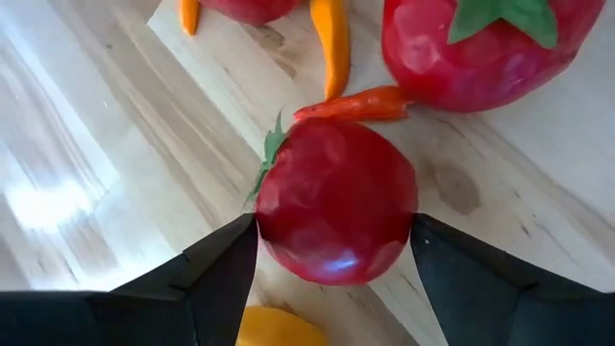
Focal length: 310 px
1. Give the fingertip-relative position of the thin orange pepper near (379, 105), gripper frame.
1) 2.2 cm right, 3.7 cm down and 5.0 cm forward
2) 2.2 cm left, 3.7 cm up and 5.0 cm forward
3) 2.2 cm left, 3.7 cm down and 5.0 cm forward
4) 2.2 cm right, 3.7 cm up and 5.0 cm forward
4)
